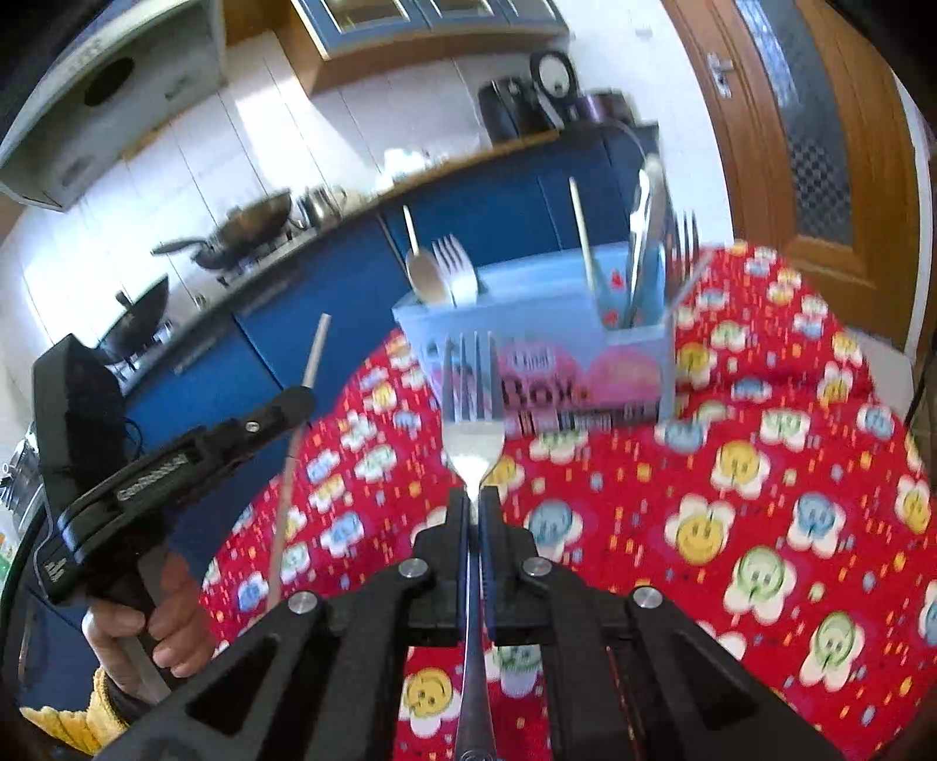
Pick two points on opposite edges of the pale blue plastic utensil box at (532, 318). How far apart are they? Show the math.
Real size ≈ 12.8 cm
Opposite edges: (523, 258), (551, 430)
Apparent size = √((551 - 523)² + (430 - 258)²) = 174 px
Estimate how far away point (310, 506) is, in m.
0.299
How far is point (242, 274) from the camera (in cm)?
77.2
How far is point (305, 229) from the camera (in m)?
0.972
